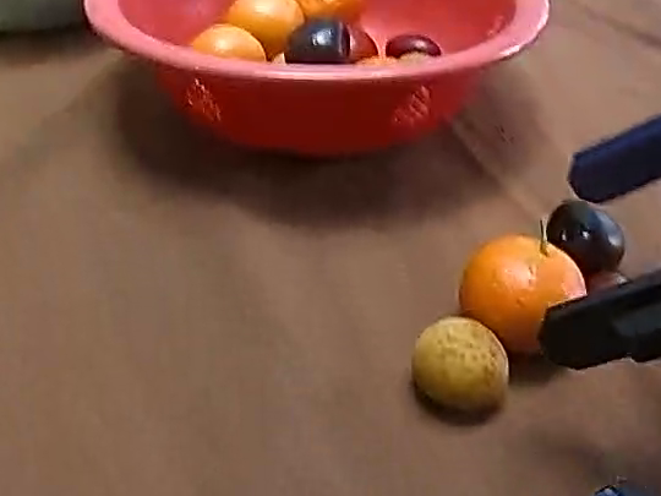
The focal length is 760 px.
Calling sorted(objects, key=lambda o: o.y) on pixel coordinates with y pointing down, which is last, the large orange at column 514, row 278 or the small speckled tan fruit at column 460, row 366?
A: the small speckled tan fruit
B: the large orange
A
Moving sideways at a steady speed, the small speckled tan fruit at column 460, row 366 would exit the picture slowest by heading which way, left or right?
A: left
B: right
A
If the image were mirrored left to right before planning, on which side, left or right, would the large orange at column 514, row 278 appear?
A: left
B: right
A
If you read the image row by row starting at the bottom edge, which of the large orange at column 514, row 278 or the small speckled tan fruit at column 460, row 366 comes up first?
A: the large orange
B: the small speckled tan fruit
B
